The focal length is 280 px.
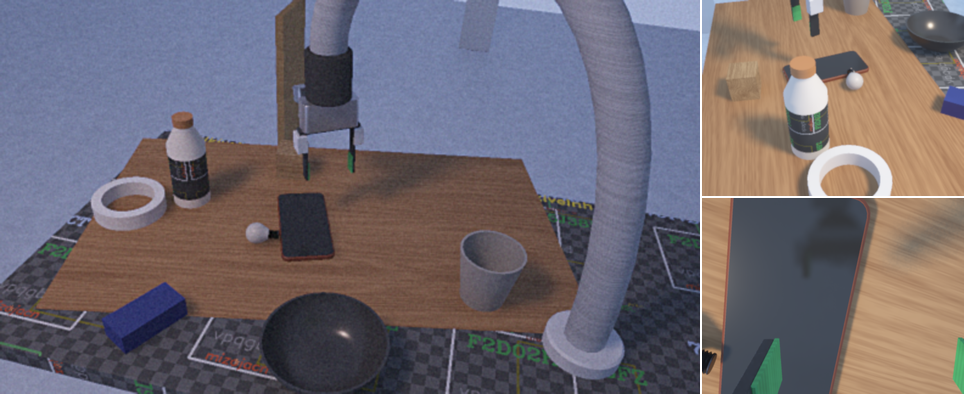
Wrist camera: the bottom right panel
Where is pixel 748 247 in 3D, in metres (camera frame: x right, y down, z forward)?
(-0.047, -0.027, 0.159)

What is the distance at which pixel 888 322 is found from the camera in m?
0.183

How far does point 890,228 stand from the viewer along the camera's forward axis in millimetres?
164

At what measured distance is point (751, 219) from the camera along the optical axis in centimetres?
15.4

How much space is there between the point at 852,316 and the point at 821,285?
3.2 centimetres

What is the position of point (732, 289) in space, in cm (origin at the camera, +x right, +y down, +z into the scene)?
(-5.8, -0.4, 16.7)

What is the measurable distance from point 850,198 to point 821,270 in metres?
0.042

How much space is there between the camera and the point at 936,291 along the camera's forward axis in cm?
17.7

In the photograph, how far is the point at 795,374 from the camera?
186 millimetres

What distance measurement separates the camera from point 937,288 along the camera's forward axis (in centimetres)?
17.6

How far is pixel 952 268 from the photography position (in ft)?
0.563

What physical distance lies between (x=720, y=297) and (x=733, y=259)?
30 mm

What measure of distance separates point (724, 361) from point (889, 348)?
10.7cm

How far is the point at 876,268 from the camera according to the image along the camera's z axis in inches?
6.75

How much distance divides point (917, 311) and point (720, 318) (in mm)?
125

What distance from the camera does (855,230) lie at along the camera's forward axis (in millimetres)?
156

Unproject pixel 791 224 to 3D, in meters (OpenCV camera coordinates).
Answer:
(-0.022, -0.039, 0.155)

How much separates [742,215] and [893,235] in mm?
85
